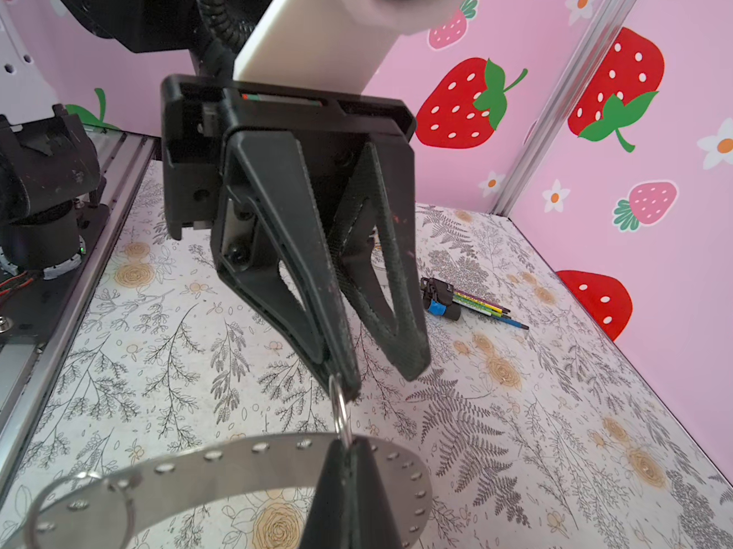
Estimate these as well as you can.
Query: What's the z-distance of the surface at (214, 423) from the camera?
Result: 32.6 centimeters or so.
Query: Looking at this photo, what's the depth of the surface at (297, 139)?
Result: It's about 12.5 centimeters away.
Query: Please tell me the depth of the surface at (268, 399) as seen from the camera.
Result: Close to 35.6 centimeters.
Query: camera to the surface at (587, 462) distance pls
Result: That's 42.7 centimeters.
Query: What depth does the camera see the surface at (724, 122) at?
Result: 51.9 centimeters.
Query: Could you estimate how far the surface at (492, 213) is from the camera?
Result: It's about 88.4 centimeters away.
